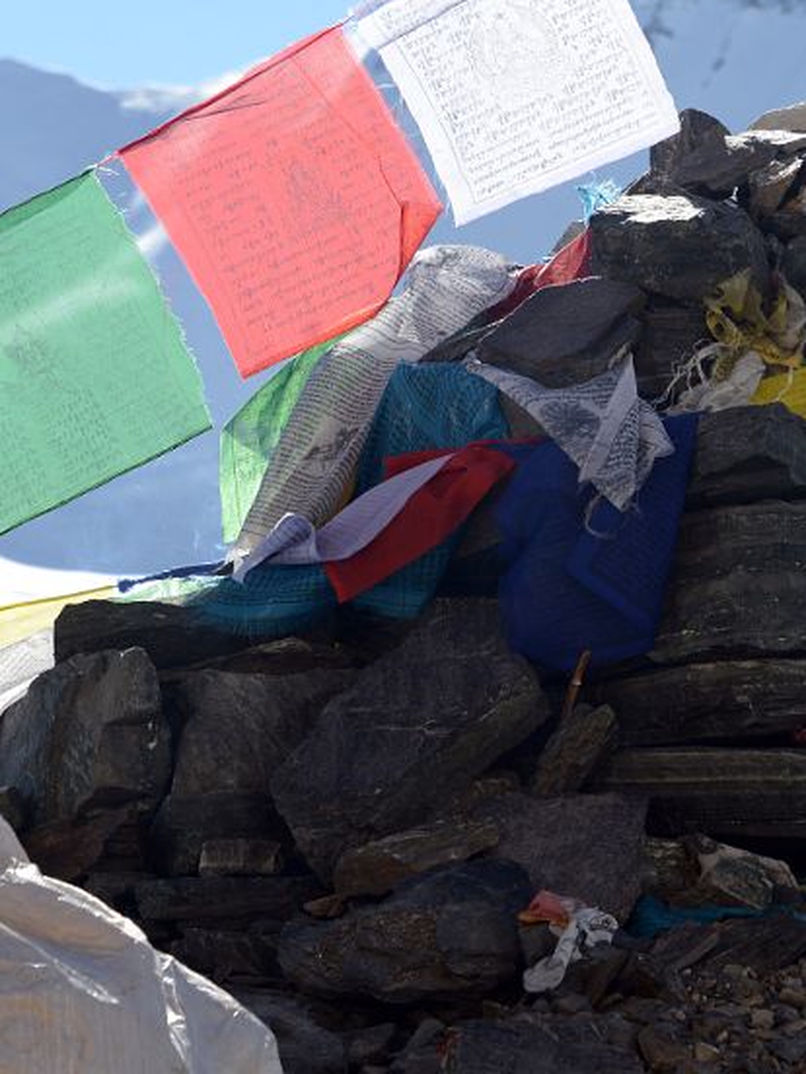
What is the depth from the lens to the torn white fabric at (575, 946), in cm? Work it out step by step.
Opposite edges: (523, 991), (614, 917)
True span across the view ≈ 34.5 cm
Span in the image = √((614 - 523)² + (991 - 917)²) = 117 px
Focal length ≈ 2410 px
Depth = focal length · true span / span in the image = 2410 · 34.5 / 117 = 710.6 cm
